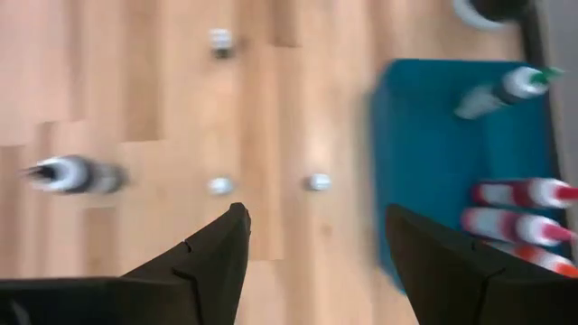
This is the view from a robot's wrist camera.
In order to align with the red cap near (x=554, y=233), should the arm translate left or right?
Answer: The red cap near (x=554, y=233)? right.
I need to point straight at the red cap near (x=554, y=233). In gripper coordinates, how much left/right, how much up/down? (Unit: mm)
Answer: It's 242 mm to the right and 104 mm down.
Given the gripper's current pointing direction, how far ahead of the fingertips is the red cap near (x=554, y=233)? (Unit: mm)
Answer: 142 mm in the pointing direction.
